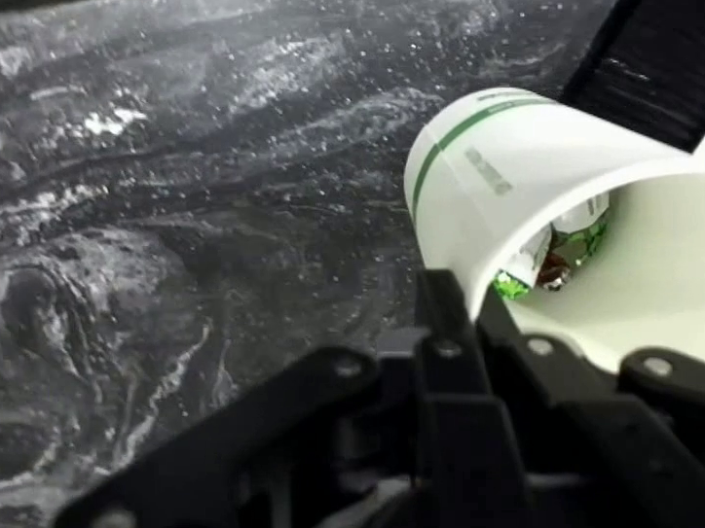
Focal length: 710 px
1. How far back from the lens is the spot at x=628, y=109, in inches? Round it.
Looks like 14 in.
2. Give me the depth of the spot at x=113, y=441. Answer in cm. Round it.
It's about 38 cm away.
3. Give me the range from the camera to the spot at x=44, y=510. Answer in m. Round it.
That's 0.38 m.
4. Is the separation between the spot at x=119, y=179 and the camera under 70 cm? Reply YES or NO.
YES
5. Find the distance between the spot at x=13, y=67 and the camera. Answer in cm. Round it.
Roughly 31 cm from the viewpoint.
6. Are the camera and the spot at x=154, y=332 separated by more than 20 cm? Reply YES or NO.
YES
